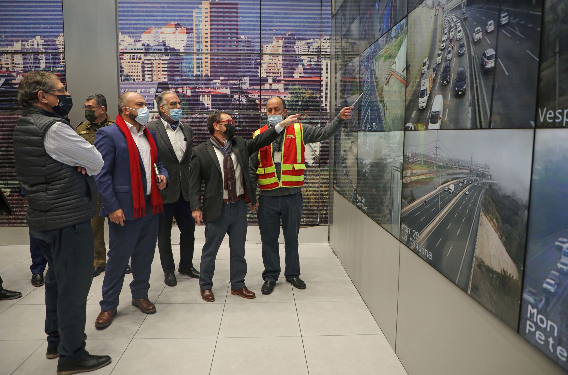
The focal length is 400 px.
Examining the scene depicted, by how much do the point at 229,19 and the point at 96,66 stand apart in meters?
1.71

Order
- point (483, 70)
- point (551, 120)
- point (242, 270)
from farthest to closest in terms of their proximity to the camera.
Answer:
point (242, 270) → point (483, 70) → point (551, 120)

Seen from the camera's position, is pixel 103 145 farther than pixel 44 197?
Yes

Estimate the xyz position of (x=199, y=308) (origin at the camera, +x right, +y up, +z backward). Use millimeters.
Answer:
(-690, -991, -3271)

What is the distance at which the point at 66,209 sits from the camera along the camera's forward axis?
7.17 ft

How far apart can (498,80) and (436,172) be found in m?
0.60

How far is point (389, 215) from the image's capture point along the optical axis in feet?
8.70

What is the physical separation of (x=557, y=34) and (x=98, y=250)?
13.4 feet

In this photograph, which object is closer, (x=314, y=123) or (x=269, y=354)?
(x=269, y=354)

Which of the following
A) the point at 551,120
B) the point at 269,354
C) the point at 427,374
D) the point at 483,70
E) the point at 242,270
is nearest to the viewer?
the point at 551,120

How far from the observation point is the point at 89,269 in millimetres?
2359

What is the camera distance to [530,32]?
1235mm

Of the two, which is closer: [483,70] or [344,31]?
[483,70]

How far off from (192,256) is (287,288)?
1.21 metres

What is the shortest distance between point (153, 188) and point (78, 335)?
1.10 metres

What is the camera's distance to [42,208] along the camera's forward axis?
215 centimetres

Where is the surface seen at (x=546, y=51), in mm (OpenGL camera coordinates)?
(773, 400, -1175)

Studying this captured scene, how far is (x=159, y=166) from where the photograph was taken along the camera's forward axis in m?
3.14

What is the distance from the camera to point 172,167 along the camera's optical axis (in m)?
3.60

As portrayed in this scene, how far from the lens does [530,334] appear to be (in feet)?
4.07

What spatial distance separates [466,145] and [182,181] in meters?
2.64

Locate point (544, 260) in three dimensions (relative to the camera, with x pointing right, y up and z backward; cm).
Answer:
(77, -22, -118)

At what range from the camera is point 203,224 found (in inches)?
201
